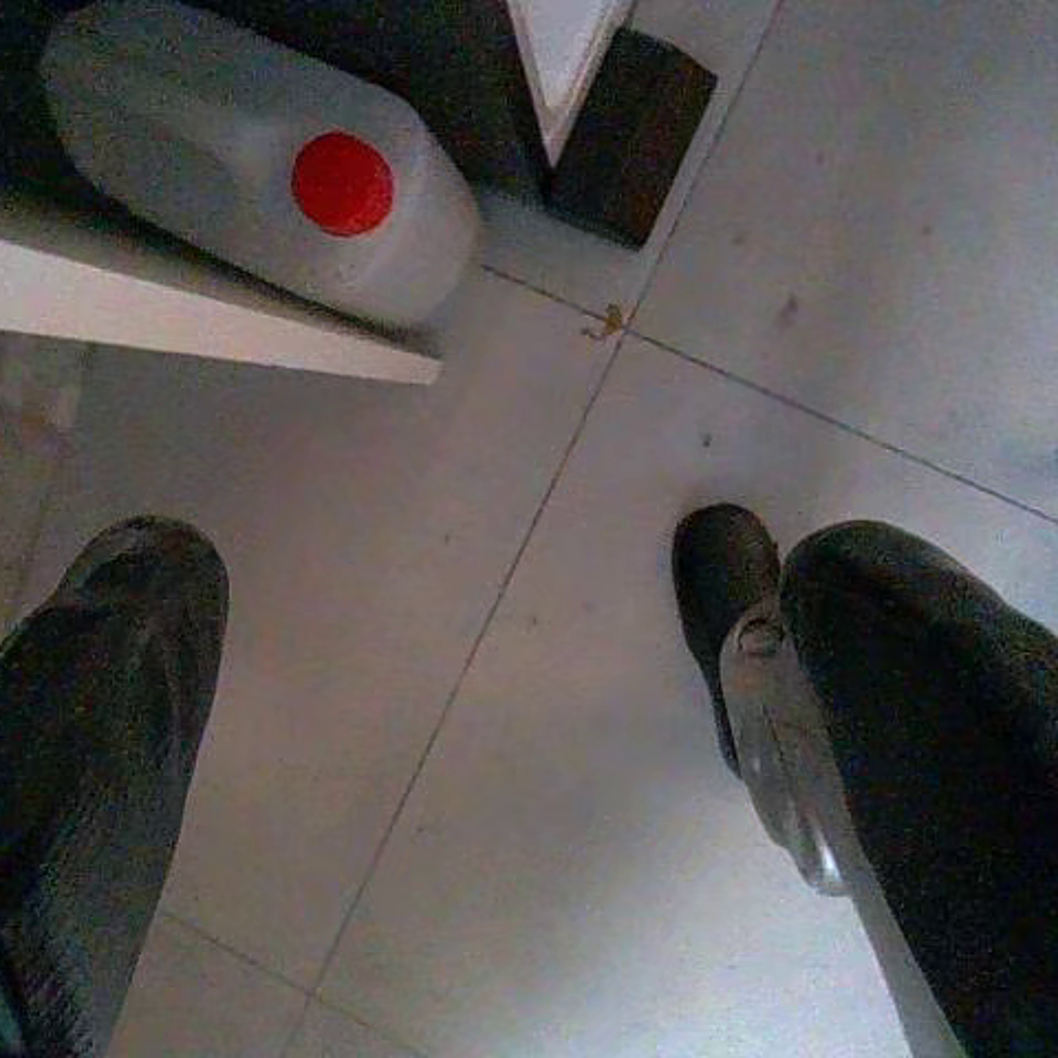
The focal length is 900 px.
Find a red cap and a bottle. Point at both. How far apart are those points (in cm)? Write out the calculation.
Red cap: at (340, 170), depth ≈ 37.7 cm
Bottle: at (281, 164), depth ≈ 37.8 cm
Difference in the image plane ≈ 2.6 cm
Depth difference = 37.8 - 37.7 = 0.1 cm
Total distance = √(difference in the image plane² + depth difference²) = √(2.6² + 0.1²) = 2.6 cm
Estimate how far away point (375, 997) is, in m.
0.719
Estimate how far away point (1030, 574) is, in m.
0.586
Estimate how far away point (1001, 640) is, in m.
0.072
